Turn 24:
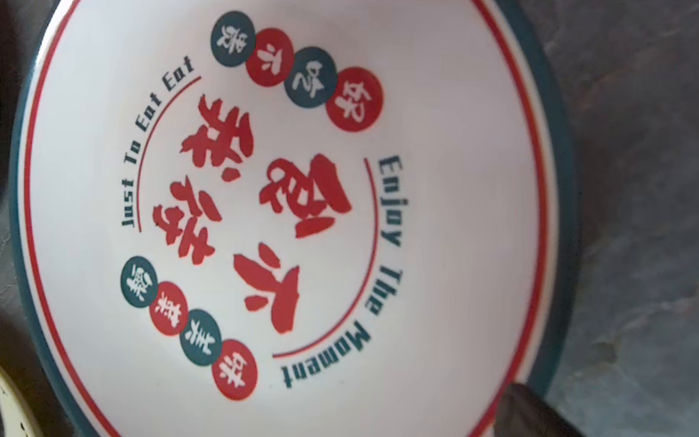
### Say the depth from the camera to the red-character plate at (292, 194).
6.6 inches

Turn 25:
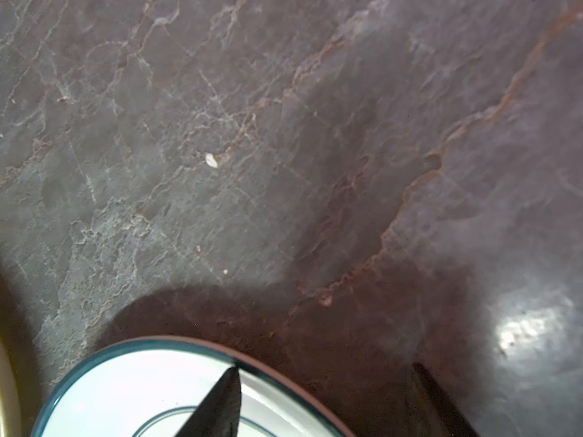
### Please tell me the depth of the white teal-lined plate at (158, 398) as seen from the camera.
4.6 inches

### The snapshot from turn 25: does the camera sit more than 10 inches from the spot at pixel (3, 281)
nope

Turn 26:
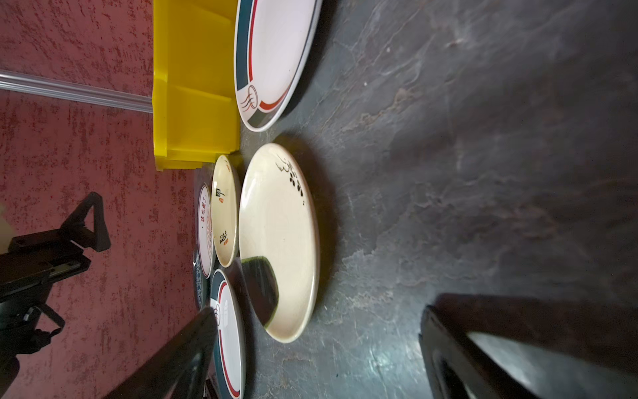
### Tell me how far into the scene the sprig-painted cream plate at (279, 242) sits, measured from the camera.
8.3 inches

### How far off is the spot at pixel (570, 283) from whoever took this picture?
2.5 inches

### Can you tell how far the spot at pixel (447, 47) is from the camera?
3.5 inches

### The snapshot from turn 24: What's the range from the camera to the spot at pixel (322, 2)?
6.1 inches

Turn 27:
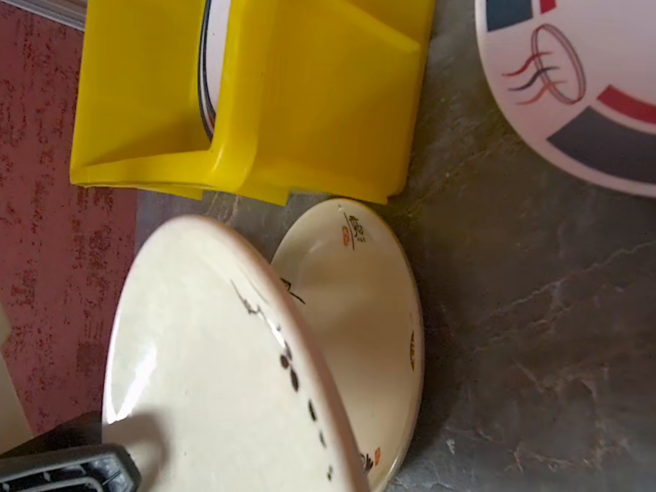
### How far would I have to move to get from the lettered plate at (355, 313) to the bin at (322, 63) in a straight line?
4.6 inches

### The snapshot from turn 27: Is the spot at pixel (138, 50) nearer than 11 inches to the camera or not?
nope

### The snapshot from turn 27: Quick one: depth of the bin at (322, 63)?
8.4 inches

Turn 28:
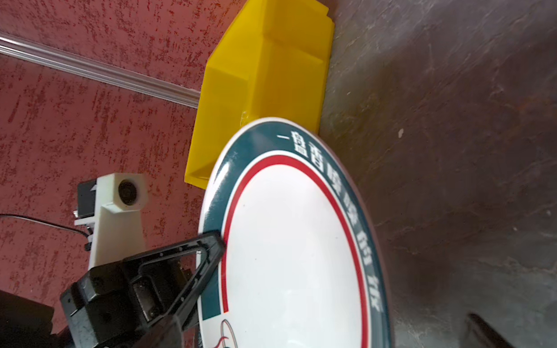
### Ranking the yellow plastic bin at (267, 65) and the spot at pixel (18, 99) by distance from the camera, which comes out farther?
the spot at pixel (18, 99)

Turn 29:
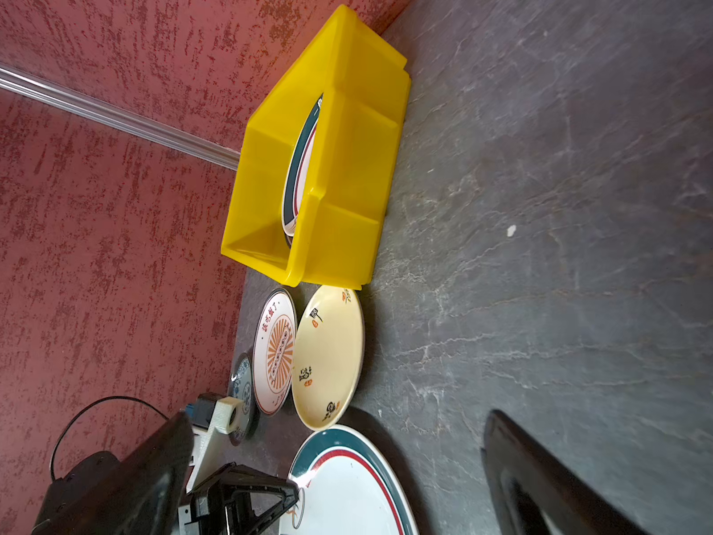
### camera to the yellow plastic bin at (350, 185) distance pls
11.1 inches

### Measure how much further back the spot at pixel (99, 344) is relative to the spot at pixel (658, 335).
17.7 inches

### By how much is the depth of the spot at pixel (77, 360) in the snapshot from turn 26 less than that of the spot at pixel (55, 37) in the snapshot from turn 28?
6.5 inches

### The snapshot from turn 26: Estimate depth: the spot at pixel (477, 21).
3.2 inches

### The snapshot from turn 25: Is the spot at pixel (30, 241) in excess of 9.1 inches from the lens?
nope

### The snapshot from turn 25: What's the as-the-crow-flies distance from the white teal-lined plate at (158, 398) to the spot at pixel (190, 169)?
3.2 inches

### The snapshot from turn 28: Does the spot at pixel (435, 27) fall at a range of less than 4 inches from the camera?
nope

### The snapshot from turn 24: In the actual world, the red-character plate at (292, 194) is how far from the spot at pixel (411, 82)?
2.0 inches

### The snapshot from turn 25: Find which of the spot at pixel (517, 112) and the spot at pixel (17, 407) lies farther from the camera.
the spot at pixel (17, 407)

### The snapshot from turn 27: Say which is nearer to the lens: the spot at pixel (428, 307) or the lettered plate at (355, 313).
the spot at pixel (428, 307)

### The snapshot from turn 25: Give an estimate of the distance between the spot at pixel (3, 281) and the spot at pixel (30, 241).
1.2 inches

